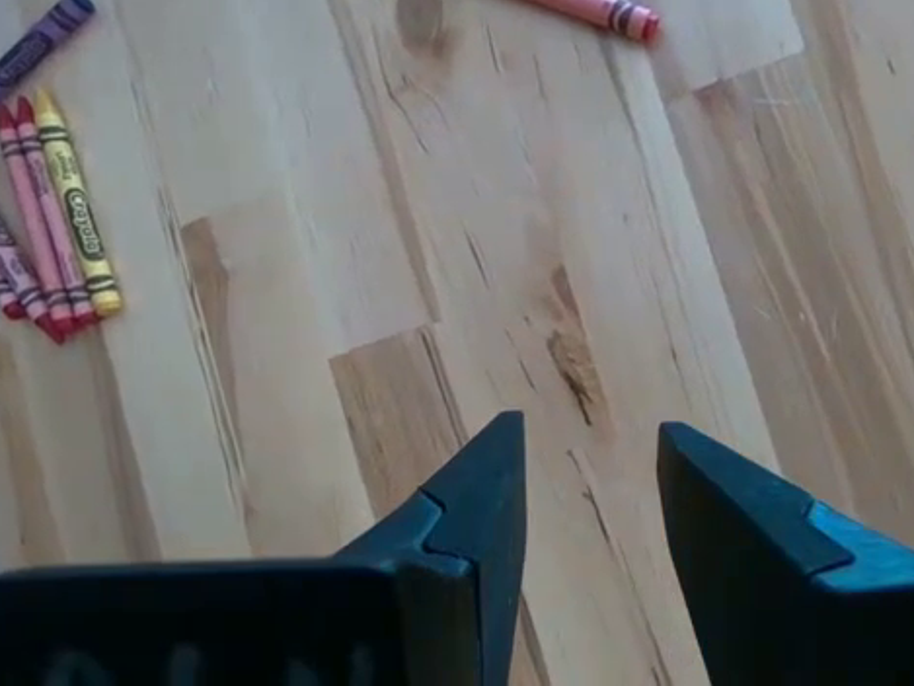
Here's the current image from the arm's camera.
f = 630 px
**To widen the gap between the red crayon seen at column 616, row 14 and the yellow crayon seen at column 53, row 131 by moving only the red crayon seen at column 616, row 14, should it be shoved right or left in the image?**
right

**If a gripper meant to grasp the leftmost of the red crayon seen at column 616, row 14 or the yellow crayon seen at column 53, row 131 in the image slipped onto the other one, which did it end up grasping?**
the red crayon

